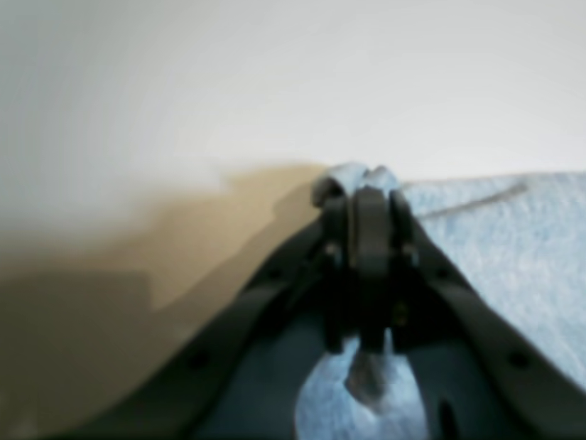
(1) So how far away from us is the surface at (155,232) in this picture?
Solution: 15.3 centimetres
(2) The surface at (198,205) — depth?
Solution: 15.1 centimetres
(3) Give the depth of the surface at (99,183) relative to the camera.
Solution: 15.5 centimetres
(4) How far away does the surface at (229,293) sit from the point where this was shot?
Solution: 14.9 centimetres
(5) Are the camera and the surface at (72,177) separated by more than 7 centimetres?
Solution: yes
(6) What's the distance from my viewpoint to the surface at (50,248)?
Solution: 15.8 centimetres
